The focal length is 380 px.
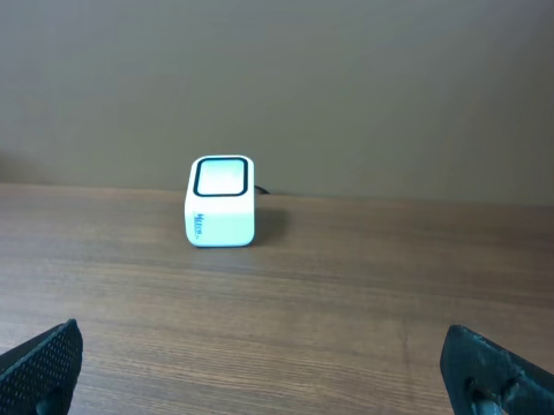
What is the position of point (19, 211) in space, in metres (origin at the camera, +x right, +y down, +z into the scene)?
(-0.425, 0.007, 0.594)

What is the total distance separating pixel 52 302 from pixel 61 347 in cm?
36.6

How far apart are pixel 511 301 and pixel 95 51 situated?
25.97 inches

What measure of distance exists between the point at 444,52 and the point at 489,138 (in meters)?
0.15

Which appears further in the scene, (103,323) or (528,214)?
(528,214)

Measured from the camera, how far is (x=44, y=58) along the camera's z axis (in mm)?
593

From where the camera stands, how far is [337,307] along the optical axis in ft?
1.26

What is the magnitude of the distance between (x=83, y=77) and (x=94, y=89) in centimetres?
2.4

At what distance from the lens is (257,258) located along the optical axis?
0.47 metres

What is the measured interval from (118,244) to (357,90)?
0.41m

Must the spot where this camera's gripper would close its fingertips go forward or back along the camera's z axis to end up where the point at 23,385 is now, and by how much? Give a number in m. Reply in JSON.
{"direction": "back", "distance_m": 0.024}

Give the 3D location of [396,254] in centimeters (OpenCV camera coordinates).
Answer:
(14.9, 5.9, 47.6)

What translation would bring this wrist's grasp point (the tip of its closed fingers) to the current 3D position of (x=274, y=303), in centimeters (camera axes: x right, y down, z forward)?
(0.1, 6.6, 29.6)

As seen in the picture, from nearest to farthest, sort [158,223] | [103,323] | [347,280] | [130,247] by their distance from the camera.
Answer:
[103,323]
[347,280]
[130,247]
[158,223]

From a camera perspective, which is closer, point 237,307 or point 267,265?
point 237,307

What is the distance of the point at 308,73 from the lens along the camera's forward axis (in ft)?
1.82

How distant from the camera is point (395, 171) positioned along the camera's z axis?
0.61 metres

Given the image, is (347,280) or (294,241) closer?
(347,280)

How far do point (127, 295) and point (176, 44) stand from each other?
37.8cm

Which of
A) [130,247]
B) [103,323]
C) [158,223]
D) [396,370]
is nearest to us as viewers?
[396,370]

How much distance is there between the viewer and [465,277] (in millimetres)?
431

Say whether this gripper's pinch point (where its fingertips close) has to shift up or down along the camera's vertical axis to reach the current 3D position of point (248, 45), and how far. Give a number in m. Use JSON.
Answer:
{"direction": "up", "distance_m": 0.273}

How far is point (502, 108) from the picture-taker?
54.5 cm

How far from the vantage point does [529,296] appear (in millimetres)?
400

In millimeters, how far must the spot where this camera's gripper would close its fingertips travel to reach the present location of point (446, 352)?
47

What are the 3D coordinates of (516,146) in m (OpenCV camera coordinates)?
(0.355, -0.090, 0.566)

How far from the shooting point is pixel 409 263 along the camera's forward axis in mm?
457
